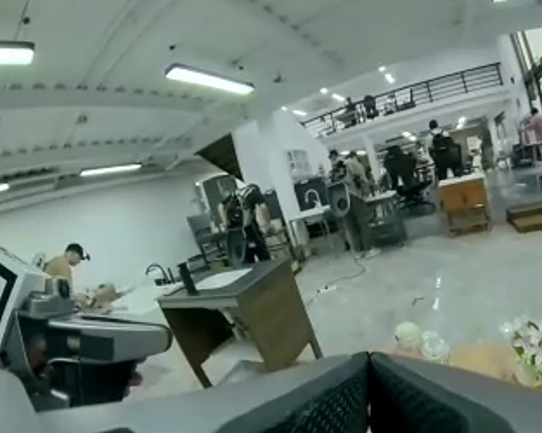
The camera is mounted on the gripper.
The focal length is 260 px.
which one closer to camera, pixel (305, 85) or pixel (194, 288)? pixel (194, 288)
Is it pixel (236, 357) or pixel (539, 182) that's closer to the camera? pixel (236, 357)
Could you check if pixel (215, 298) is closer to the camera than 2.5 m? Yes
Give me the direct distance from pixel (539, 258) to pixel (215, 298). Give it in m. 2.56
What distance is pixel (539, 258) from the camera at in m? 1.44
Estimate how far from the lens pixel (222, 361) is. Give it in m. 2.15
